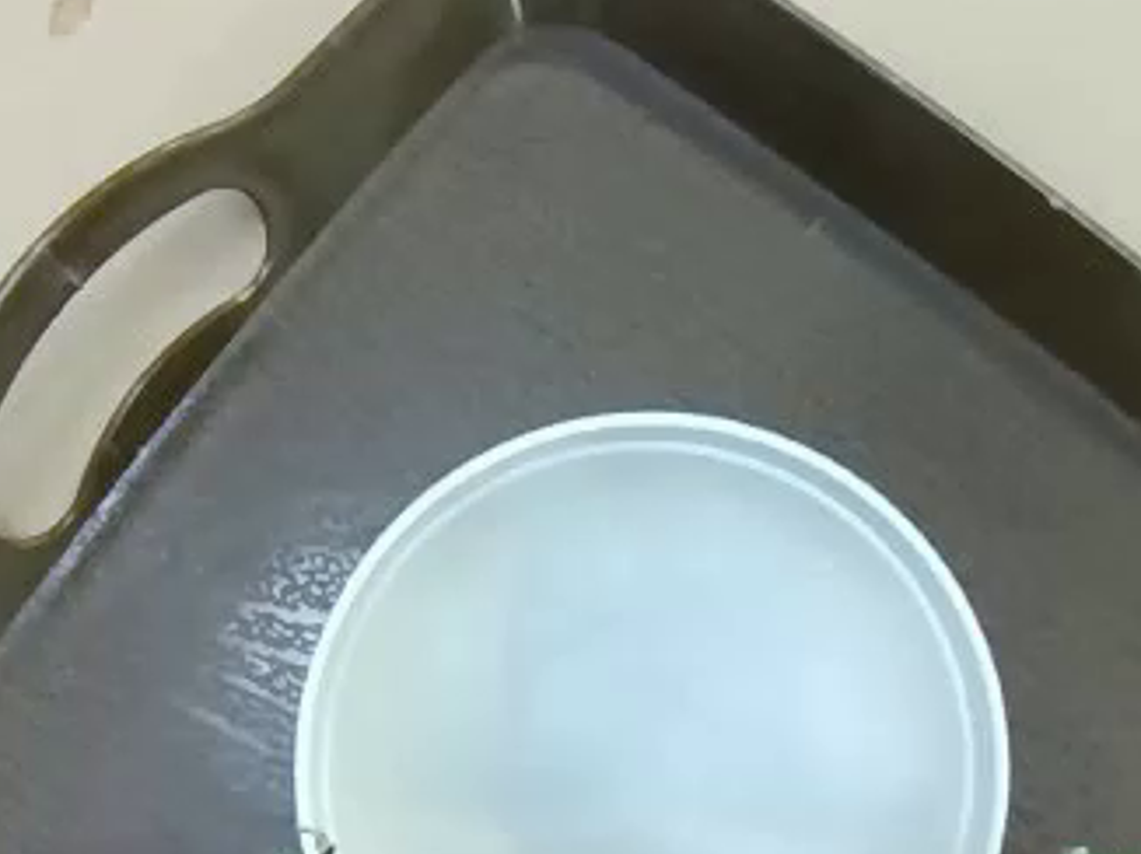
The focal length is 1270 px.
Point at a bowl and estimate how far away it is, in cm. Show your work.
Pixel: (652, 764)
Endpoints: (295, 771), (1009, 771)
Apparent span = 1009 - 295 = 714 px
True span ≈ 11.4 cm
Distance from the camera = focal length · true span / apparent span = 1270 · 11.4 / 714 = 20.3 cm
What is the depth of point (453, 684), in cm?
20.8
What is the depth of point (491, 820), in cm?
21.1
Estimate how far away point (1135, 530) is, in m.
0.27
